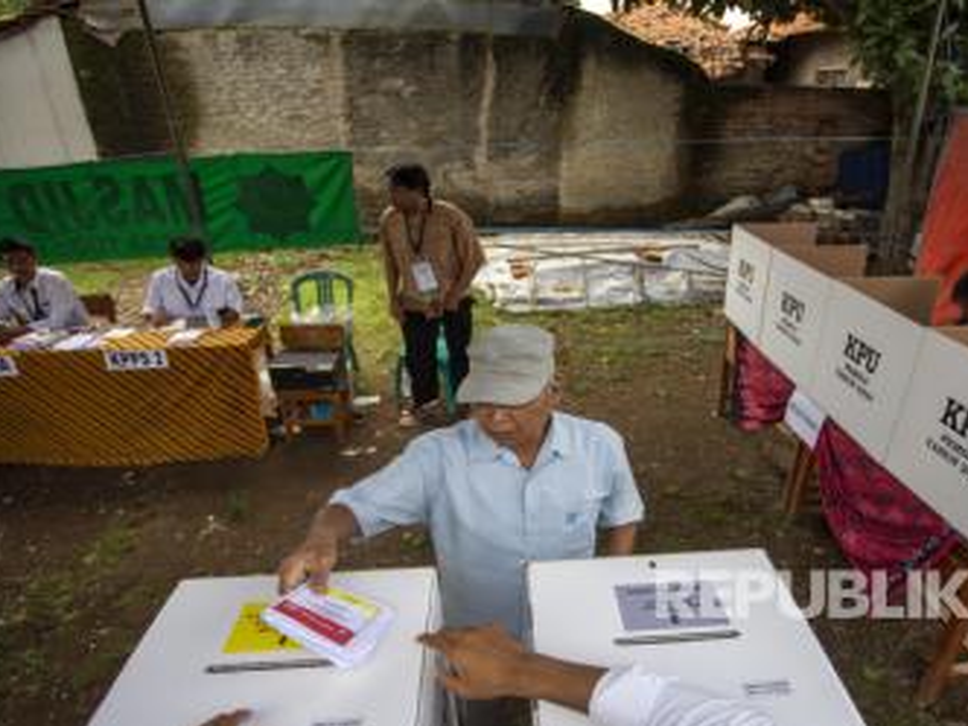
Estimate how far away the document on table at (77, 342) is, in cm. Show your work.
Edges: (53, 344), (102, 339)
Real span ≈ 37.2 cm
Apparent span = √((102 − 53)² + (344 − 339)²) = 49 px
Focal length ≈ 660 px
Depth = focal length × real span ÷ apparent span = 660 × 37.2 ÷ 49 = 501.1 cm
